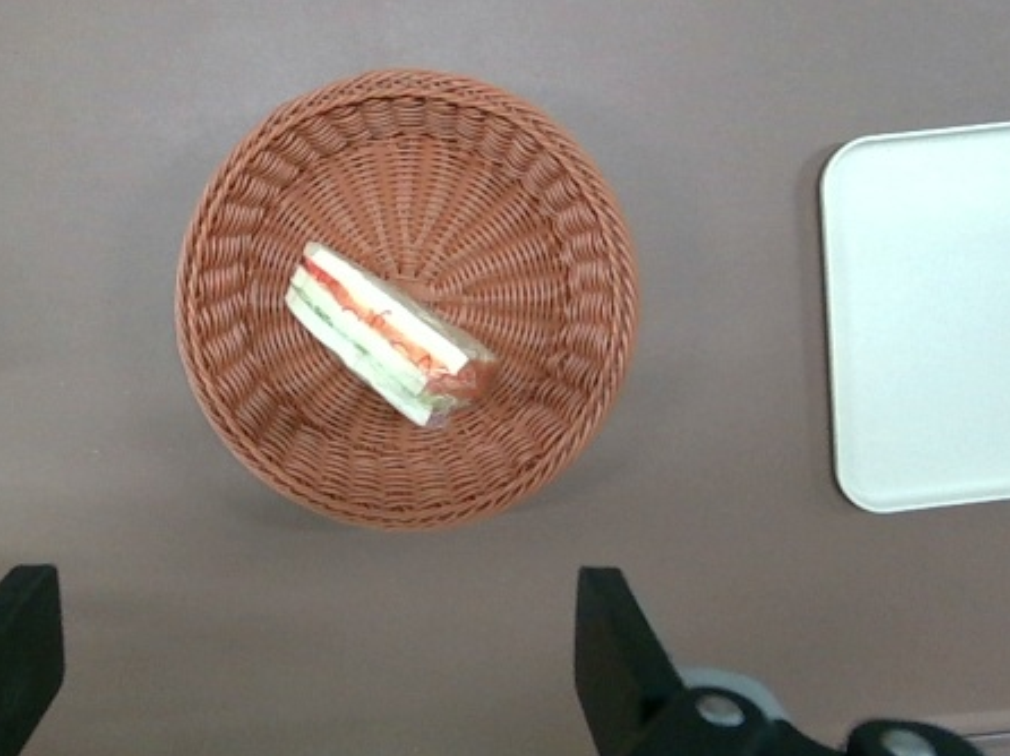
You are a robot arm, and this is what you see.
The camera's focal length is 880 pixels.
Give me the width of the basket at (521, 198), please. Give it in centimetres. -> 29.2 cm
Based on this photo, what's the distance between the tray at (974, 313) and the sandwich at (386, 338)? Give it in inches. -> 16.8 in
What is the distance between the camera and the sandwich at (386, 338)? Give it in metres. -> 0.512 m
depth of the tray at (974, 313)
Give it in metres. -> 0.614 m
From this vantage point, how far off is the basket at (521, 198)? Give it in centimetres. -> 59.1 cm
